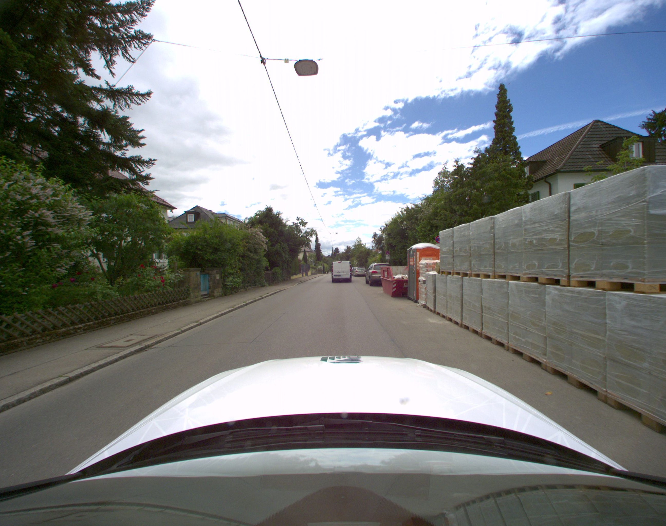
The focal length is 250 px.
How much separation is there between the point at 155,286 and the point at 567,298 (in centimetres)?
1055

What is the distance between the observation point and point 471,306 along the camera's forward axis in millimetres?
5552

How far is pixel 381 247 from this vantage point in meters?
32.4

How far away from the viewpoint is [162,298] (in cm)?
836

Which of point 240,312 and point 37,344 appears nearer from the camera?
point 37,344

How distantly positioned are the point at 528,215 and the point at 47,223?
8809 mm

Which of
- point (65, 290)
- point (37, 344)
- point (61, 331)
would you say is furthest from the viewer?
point (65, 290)

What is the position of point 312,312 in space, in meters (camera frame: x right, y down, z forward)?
(-0.80, 1.60, 7.87)

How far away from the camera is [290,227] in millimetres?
25338

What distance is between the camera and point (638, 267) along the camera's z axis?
240 centimetres

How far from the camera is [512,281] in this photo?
4.18 meters

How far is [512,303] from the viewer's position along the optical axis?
13.9ft

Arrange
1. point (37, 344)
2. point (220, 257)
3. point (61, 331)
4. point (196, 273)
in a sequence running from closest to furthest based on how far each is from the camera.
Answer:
1. point (37, 344)
2. point (61, 331)
3. point (196, 273)
4. point (220, 257)

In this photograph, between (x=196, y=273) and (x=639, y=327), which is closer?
(x=639, y=327)

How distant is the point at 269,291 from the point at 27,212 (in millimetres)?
10711

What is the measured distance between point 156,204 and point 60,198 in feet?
10.6

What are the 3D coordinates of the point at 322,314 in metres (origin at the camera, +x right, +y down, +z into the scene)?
(-0.46, 1.60, 7.60)

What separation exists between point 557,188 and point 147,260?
2257 cm

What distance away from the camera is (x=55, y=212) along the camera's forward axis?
504cm

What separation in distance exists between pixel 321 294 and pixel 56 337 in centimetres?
913

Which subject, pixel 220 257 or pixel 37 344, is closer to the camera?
pixel 37 344

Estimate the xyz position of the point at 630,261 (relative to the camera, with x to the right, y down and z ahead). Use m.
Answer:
(2.92, 0.00, 2.49)

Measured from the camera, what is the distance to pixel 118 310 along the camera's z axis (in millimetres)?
6656
